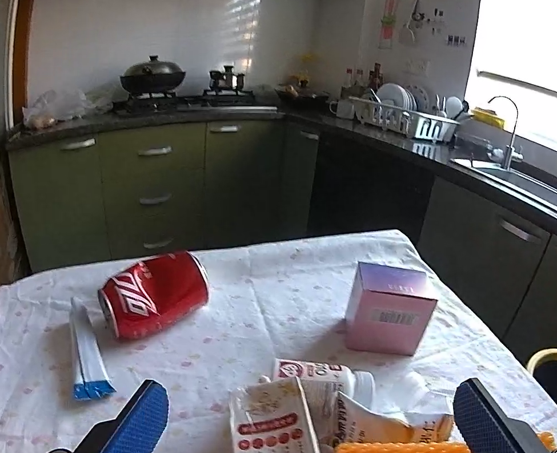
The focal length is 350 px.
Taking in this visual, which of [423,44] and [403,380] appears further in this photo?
[423,44]

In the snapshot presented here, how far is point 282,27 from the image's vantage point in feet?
6.461

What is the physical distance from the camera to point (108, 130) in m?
1.287

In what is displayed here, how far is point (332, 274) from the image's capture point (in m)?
0.474

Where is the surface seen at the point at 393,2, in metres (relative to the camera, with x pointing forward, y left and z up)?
(1.595, -0.591, 1.277)

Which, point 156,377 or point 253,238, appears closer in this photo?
point 156,377

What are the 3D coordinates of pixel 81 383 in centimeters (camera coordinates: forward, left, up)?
(25.4, 17.9, -12.9)

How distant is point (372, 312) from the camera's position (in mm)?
322

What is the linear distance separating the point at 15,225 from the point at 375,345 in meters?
1.505

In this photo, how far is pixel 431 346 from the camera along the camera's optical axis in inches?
13.88

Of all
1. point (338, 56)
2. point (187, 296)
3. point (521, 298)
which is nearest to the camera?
point (187, 296)

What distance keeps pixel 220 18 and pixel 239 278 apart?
6.146 ft

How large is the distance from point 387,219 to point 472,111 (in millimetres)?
711

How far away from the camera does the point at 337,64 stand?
1.927 m

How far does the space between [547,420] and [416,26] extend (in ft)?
6.016

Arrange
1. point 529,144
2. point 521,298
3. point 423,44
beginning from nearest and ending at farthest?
point 521,298 < point 529,144 < point 423,44

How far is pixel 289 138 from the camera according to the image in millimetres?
1653

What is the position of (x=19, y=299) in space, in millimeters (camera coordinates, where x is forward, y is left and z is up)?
(335, 316, -71)

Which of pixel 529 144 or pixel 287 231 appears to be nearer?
pixel 529 144

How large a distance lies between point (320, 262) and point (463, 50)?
1.459 metres

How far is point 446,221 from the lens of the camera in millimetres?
968

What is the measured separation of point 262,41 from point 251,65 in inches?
6.81

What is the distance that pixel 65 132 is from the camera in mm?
1197
